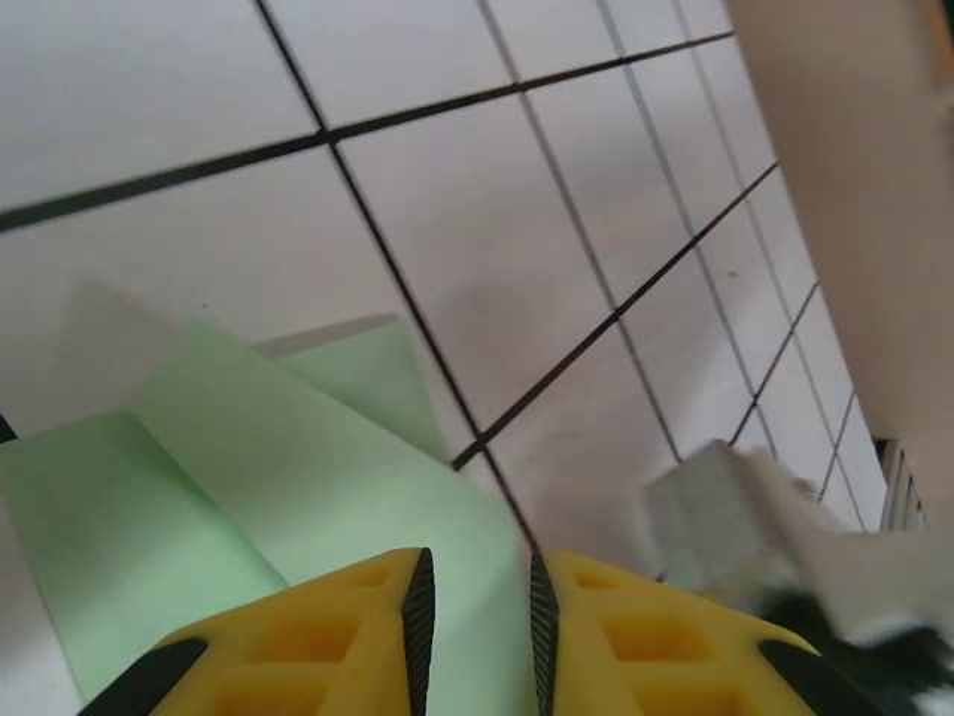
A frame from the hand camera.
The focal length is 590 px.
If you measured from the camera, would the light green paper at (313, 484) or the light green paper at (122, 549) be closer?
light green paper at (122, 549)
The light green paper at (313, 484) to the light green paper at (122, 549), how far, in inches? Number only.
1.7
